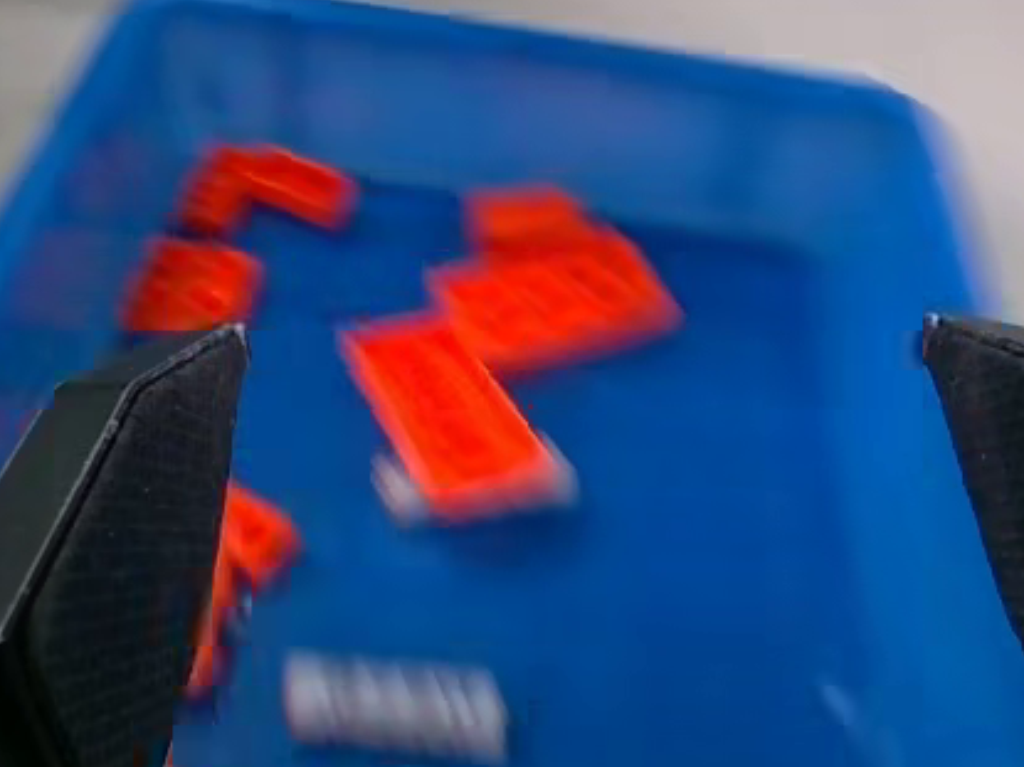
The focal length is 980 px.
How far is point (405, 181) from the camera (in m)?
0.300
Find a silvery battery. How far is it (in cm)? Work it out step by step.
Pixel: (418, 709)
Opposite edges: (284, 696), (508, 716)
Span in pixels = √((508 − 284)² + (716 − 696)²) = 225 px
Physical span ≈ 4.7 cm
Depth = focal length × physical span ÷ span in pixels = 980 × 4.7 ÷ 225 = 20.5 cm
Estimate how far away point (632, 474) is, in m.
0.245
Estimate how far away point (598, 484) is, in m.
0.243
